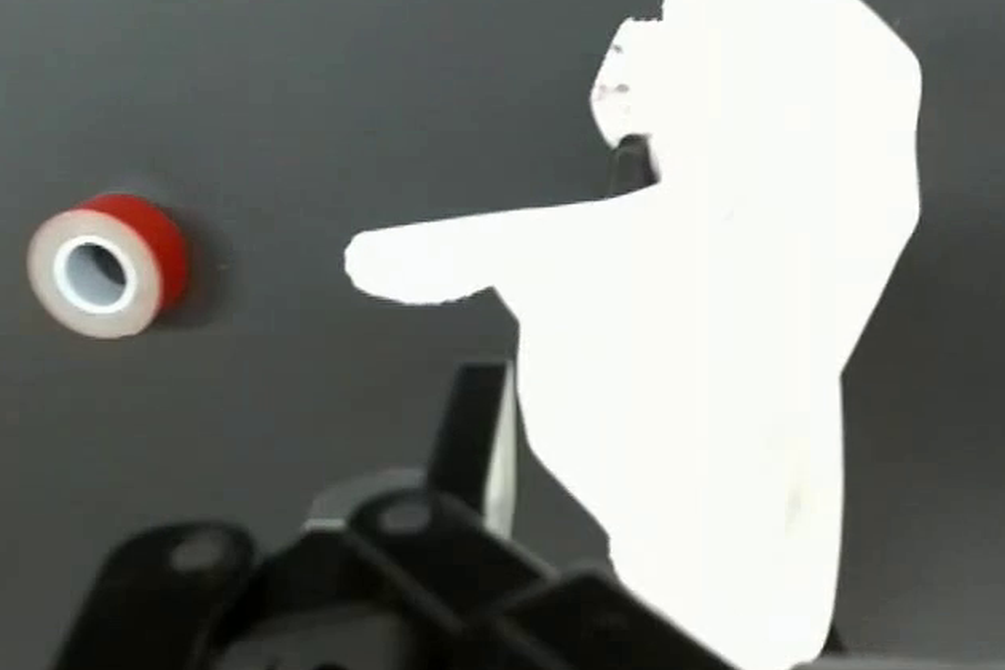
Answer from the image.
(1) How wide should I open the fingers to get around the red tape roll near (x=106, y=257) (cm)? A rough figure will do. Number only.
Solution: 6
